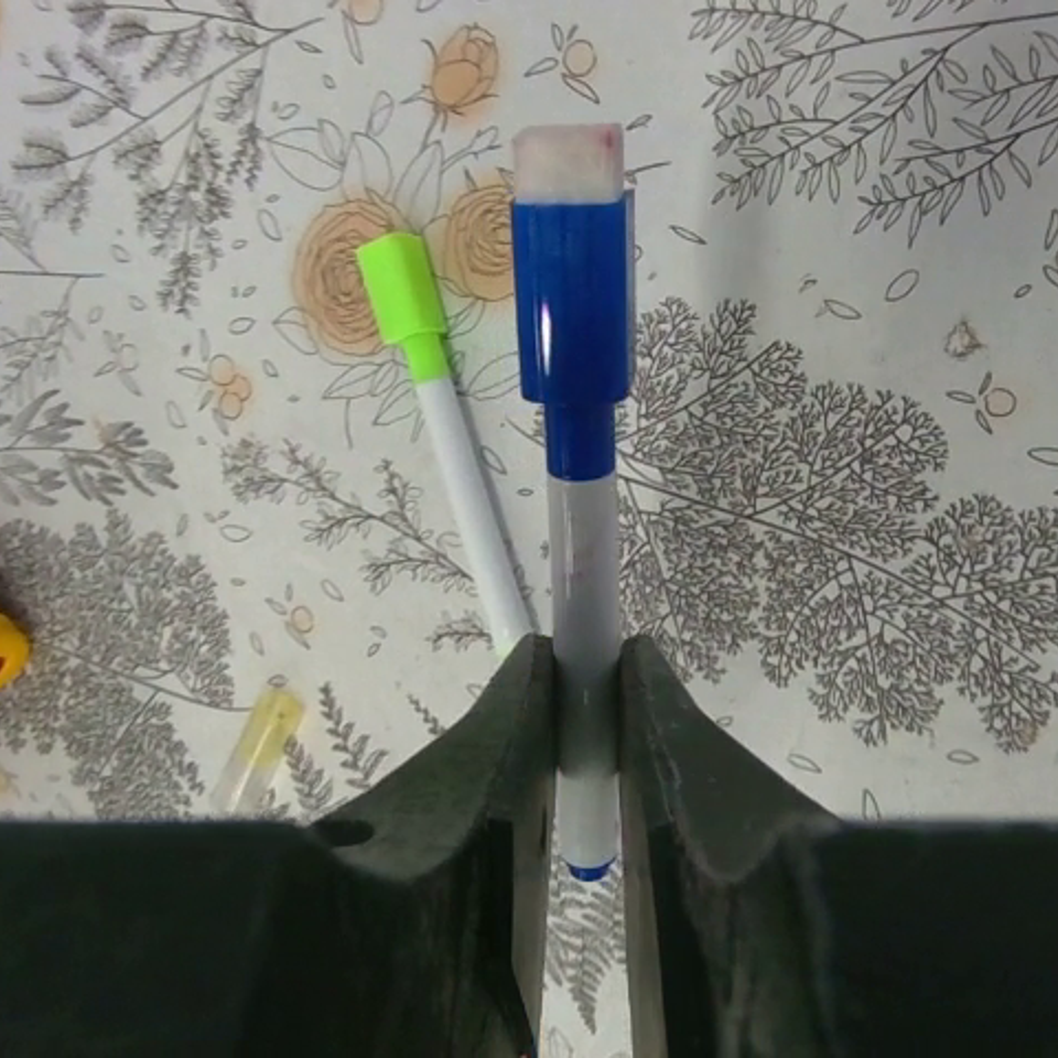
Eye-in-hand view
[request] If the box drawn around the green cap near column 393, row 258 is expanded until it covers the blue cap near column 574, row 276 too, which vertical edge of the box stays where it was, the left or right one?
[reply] Left.
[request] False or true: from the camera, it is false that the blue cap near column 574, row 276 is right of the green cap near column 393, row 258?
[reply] False.
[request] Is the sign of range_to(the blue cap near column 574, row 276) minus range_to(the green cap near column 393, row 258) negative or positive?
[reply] Negative.
